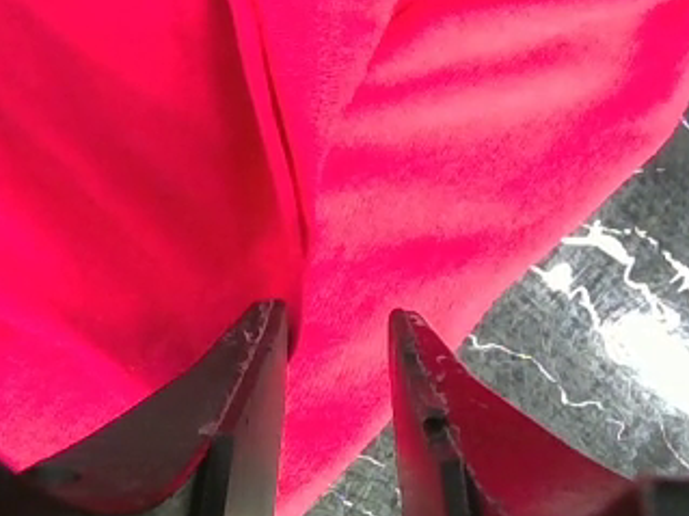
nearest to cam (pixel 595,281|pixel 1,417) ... pixel 1,417
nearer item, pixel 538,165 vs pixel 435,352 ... pixel 435,352
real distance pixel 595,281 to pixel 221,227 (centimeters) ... 10.1
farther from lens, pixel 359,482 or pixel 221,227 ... pixel 359,482
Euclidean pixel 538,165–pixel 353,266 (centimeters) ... 4.8
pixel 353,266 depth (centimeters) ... 18.8
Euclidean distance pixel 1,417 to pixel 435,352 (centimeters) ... 10.2
